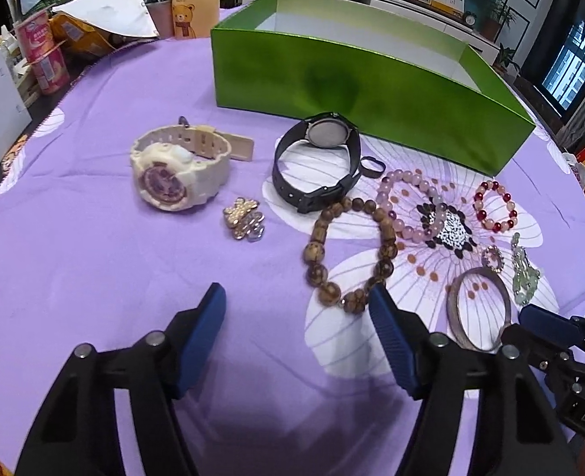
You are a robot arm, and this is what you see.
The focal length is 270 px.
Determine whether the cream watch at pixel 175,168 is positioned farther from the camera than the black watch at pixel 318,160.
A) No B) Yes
A
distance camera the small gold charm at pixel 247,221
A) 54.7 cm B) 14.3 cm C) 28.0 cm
B
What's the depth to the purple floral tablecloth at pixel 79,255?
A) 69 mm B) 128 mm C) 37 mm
B
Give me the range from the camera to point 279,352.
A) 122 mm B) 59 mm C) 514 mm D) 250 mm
A
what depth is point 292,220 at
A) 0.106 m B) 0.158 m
B
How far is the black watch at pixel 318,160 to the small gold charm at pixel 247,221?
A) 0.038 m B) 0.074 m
B
